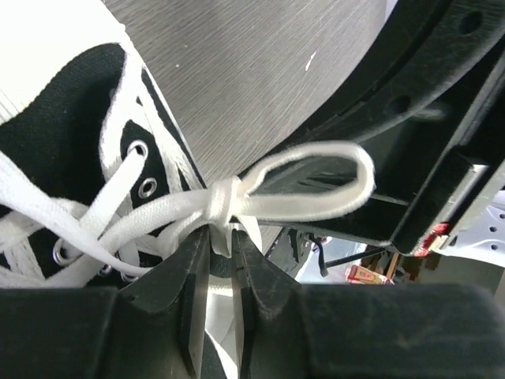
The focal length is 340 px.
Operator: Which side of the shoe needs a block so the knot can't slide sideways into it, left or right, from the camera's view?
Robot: right
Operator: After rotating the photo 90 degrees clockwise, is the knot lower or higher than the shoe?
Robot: lower
